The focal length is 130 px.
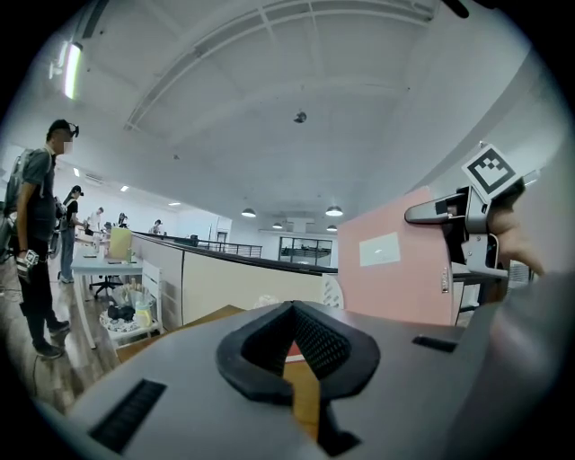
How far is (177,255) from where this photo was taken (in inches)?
35.12

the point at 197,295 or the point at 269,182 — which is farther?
the point at 269,182

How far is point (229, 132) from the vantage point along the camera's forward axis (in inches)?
100.14

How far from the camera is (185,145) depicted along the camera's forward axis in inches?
110.39

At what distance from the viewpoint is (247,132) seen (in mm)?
2582

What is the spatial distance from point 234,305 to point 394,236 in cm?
81.7

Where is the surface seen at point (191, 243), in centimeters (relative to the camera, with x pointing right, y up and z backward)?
(-352.2, -36.5, -429.0)

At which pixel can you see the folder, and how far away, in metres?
(395, 269), 0.206 metres

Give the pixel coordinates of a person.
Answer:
(39, 234)

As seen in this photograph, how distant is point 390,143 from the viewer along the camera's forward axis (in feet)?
7.494

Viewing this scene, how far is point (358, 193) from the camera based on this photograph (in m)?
4.732

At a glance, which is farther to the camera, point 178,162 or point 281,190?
point 281,190

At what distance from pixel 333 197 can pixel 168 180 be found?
19.478 ft

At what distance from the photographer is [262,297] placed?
52.5cm

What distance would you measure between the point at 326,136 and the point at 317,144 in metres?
0.316

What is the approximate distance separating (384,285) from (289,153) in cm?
370.7

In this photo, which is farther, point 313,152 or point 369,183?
point 369,183

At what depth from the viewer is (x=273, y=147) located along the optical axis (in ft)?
10.041

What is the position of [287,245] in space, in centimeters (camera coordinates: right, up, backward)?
(-6.6, -67.7, -709.8)
